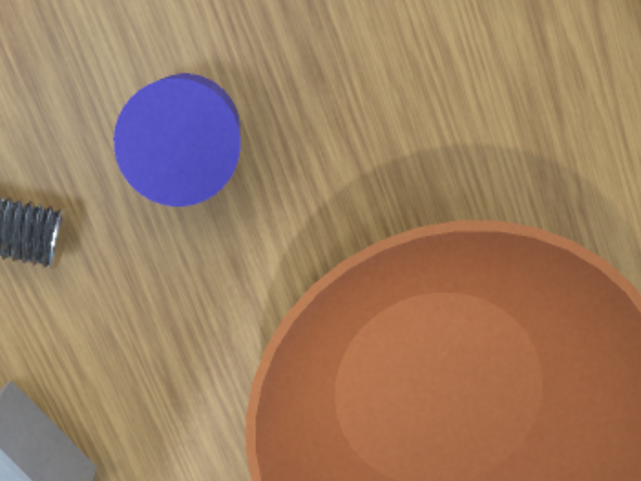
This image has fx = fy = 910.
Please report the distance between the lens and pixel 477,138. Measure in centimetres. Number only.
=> 29.9
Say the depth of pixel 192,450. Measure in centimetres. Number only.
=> 31.3
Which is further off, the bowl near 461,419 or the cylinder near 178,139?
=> bowl
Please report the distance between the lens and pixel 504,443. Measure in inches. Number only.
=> 12.5
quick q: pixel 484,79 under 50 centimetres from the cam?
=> Yes.
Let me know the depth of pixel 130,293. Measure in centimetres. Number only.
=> 30.0
